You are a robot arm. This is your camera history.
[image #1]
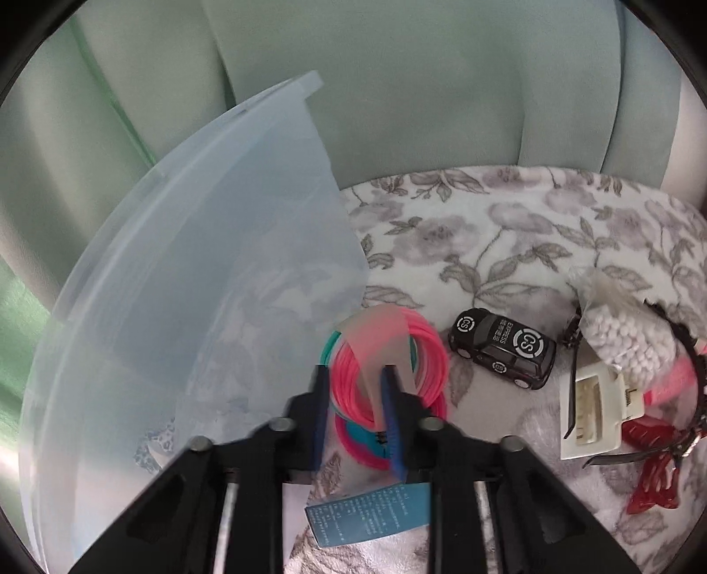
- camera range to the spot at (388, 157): 0.25 m
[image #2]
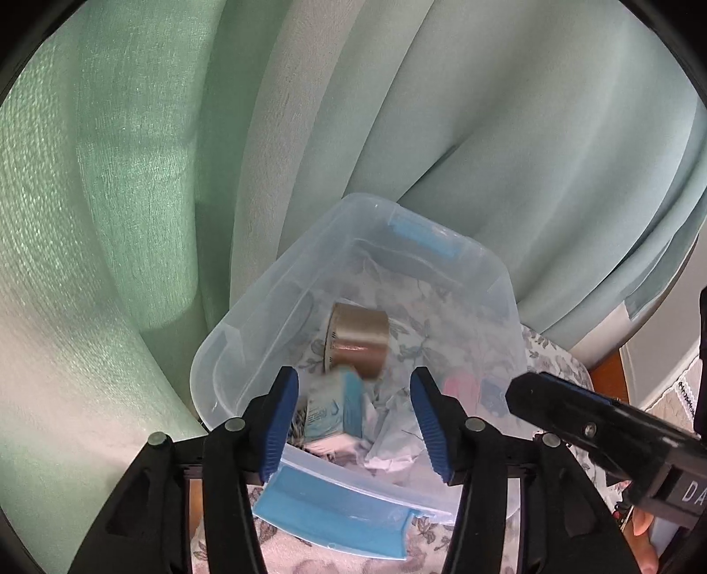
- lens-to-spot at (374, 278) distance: 0.38 m
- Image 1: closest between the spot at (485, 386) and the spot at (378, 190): The spot at (485, 386)
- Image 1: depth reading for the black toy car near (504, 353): 0.11 m
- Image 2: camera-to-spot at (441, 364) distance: 0.33 m
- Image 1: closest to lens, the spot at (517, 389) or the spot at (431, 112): The spot at (517, 389)
